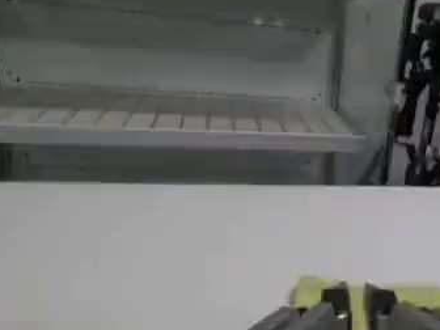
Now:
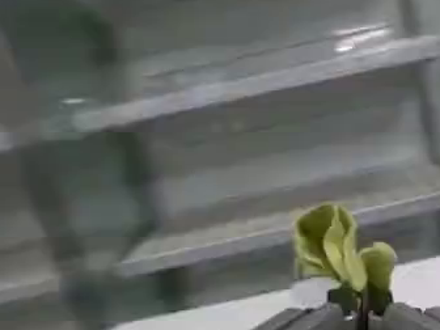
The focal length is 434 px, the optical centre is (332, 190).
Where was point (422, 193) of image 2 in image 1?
[314, 132]
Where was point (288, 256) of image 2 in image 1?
[150, 169]
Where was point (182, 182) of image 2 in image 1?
[30, 48]
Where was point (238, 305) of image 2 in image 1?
[64, 192]
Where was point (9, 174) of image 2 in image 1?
out of view
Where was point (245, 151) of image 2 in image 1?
[123, 34]
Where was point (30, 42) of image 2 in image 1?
out of view
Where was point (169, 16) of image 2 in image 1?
out of view
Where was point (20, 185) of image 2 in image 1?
out of view
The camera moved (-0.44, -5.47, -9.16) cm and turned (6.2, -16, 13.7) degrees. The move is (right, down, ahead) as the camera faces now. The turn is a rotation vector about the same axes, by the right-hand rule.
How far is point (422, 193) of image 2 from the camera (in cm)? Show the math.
Same point in image 1: (314, 132)
Lens distortion: small
Corrected for the turn = (314, 132) rotated by (-6.2, 16, -13.7) degrees = (428, 170)
Shift in y = 170 - 193 = -23 px
Pixels from centre = 170 - 190 = -20 px
Depth = (focal length * move down - pixels from centre * move ahead) / shift = (434 * (-5.47) - (-20) * (-9.16)) / (-23) = (-2373.98 - 183.2) / (-23) = -2557.18 / (-23) = 111.2 cm
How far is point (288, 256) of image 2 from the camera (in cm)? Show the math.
Same point in image 1: (150, 169)
Lens distortion: small
Corrected for the turn = (150, 169) rotated by (-6.2, 16, -13.7) degrees = (285, 243)
Shift in y = 243 - 256 = -13 px
Pixels from centre = 243 - 190 = 53 px
Depth = (focal length * move down - pixels from centre * move ahead) / shift = (434 * (-5.47) - 53 * (-9.16)) / (-13) = (-2373.98 - (-485.48)) / (-13) = -1888.5 / (-13) = 145.3 cm
